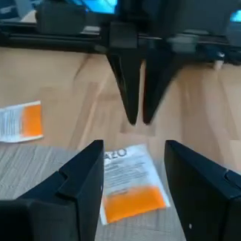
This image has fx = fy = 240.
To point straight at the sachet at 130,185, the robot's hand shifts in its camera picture down.
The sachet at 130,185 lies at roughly 24 cm from the camera.
